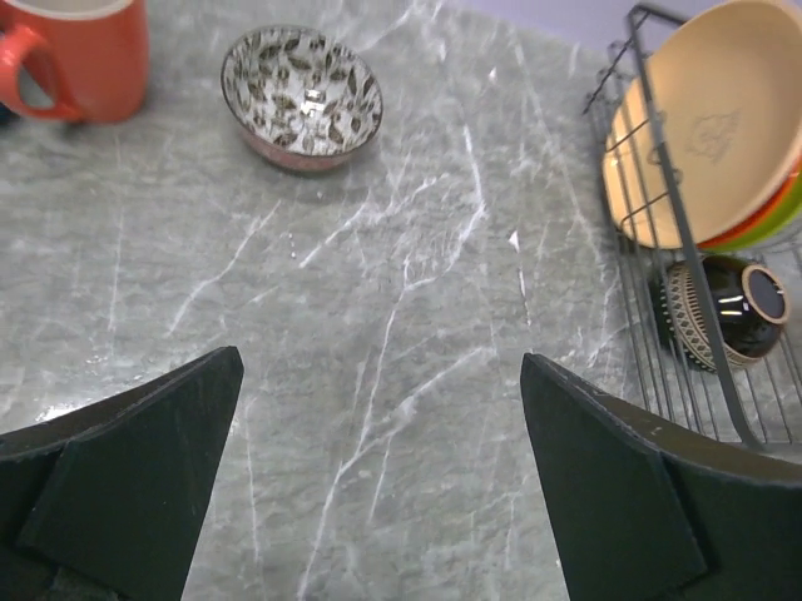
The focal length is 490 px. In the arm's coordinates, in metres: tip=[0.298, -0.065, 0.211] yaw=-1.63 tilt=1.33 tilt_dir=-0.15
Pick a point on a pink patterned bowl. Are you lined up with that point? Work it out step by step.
Pink patterned bowl: pixel (302, 94)
Spot straight below the gripper: (286, 449)
Offset right in the picture ≈ -0.022 m (measured in the arm's xy plane; from this camera angle, the point appears right of the landing spot)
Offset up in the picture ≈ 0.277 m
Picture right, in the arm's axes = (cos(yaw), sin(yaw)) = (cos(-1.63), sin(-1.63)) = (-0.059, -0.998)
Picture up, in the arm's axes = (-sin(yaw), cos(yaw)) = (0.998, -0.059)
Move = offset right × picture right + offset up × picture up = -0.022 × (-0.059, -0.998) + 0.277 × (0.998, -0.059) = (0.278, 0.006) m
Goal = tip + move = (0.298, -0.065) + (0.278, 0.006) = (0.576, -0.059) m
Length of the move = √(0.278² + 0.006²) = 0.278 m
Lined up (within 0.02 m)? 0.278 ≥ 0.02, so no
